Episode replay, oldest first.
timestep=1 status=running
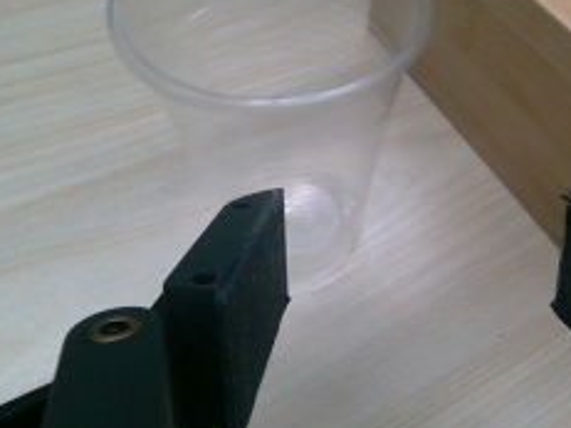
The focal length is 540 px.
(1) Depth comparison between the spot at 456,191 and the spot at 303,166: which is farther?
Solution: spot at 456,191
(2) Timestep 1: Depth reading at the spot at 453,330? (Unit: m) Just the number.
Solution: 0.173
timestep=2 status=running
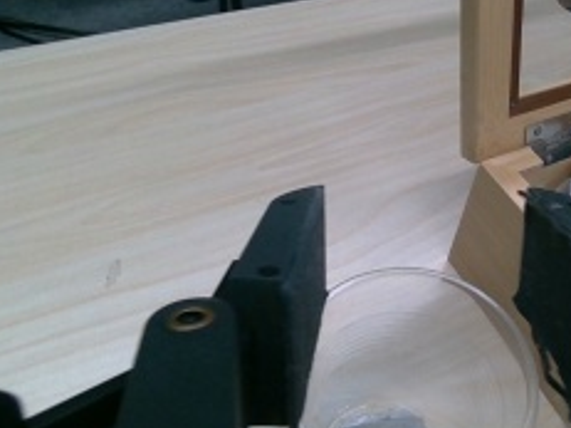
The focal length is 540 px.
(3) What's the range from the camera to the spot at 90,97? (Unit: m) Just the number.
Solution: 0.386
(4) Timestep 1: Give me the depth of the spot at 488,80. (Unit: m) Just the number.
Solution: 0.186
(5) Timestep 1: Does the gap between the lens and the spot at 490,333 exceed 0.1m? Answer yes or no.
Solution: yes
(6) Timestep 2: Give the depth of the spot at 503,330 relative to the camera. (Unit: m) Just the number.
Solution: 0.162
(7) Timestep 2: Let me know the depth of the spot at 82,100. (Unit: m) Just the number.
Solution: 0.384
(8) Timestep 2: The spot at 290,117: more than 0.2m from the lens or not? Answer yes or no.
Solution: yes
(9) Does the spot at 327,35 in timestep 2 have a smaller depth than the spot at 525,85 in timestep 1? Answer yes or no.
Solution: no
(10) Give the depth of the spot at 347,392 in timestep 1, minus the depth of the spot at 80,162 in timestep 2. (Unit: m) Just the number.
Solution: -0.180
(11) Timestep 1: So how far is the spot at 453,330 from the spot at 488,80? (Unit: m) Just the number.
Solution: 0.091
